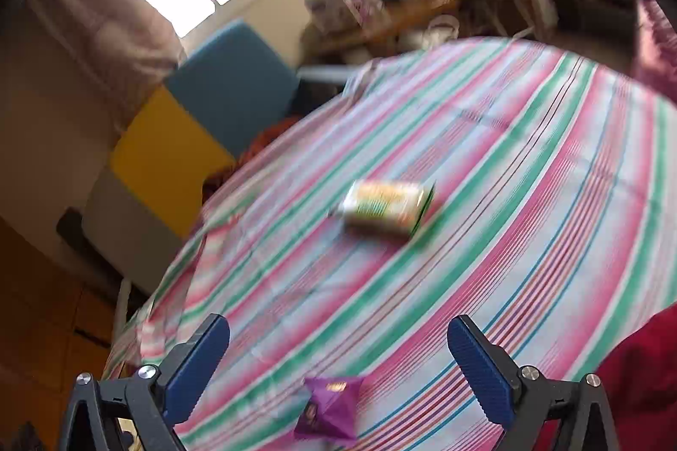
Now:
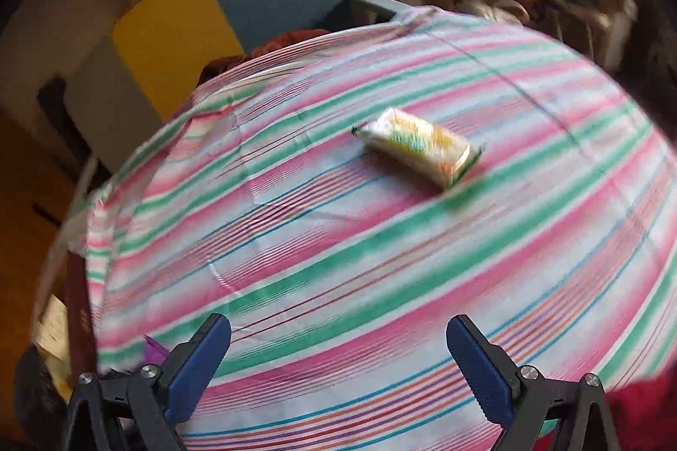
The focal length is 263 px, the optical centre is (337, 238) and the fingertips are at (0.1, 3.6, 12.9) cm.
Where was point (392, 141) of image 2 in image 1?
[359, 212]
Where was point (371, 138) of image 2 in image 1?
[344, 216]
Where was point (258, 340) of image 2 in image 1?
[298, 396]
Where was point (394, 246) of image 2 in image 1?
[383, 294]
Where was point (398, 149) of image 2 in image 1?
[365, 217]
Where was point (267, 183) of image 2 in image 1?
[279, 275]
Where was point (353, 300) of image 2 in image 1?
[361, 346]
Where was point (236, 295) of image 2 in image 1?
[276, 367]
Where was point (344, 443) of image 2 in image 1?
out of view
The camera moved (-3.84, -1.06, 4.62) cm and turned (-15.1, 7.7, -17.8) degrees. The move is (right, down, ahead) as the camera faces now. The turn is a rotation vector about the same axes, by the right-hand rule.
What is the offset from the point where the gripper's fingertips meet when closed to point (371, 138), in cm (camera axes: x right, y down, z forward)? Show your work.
Same point in image 1: (344, 216)
Lens distortion: small
With the camera's turn undone = (344, 216) rotated by (15.1, -7.7, 17.8) degrees = (326, 142)
Disparity in x = 326 - 371 = -45 px
Pixels from centre = 326 - 337 = -11 px
Depth = (focal length · move right - pixels from centre · move ahead) / disparity = (263 · (-3.84) - (-11) · 4.62) / (-45) = (-1009.92 - (-50.82)) / (-45) = -959.1 / (-45) = 21.3 cm
Right of the camera ≈ 2.9 cm
Down from the camera ≈ -8.6 cm
From the fingertips = (right, down, depth) - fingertips = (2.9, -8.6, 21.3) - (0.1, 3.6, 12.9) = (2.8, -12.2, 8.4) cm
Would the fingertips close on that exact spot? no
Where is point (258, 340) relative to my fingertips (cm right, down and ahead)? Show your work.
Same point in image 1: (298, 396)
Lens distortion: too large to triangulate
Estimated depth ≈ 17.4 cm
Right of the camera ≈ -5.8 cm
Down from the camera ≈ 7.4 cm
From the fingertips = (right, down, depth) - fingertips = (-5.8, 7.4, 17.4) - (0.1, 3.6, 12.9) = (-5.9, 3.8, 4.5) cm
Would the fingertips close on that exact spot? no
